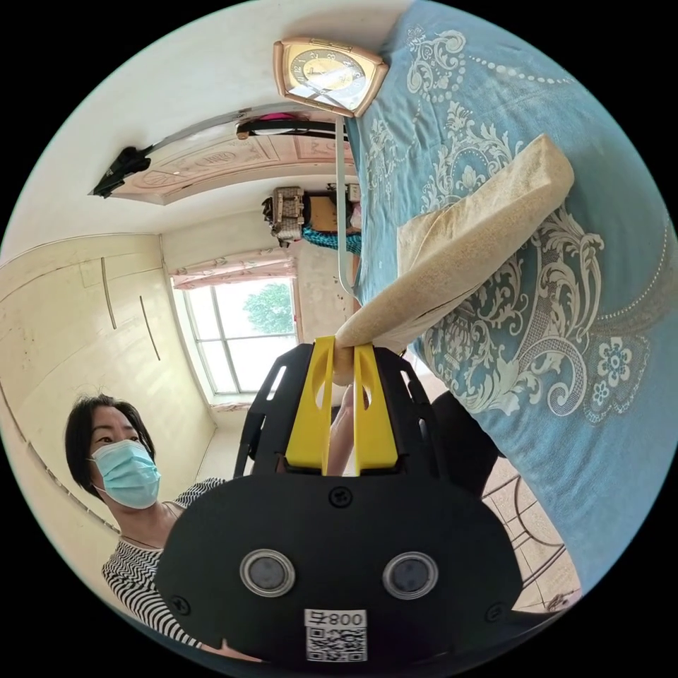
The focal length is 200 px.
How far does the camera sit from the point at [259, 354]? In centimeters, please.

The camera is 393.0 cm from the point at [259, 354].

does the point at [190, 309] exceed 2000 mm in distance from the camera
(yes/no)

Yes

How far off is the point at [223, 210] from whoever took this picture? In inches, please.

That's 89.9 in.

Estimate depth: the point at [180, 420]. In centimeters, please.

It's about 303.2 cm away.

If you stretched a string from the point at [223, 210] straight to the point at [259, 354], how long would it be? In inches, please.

They're about 108.8 in apart.

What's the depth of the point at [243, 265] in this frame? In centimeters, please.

I'd estimate 286.9 cm.

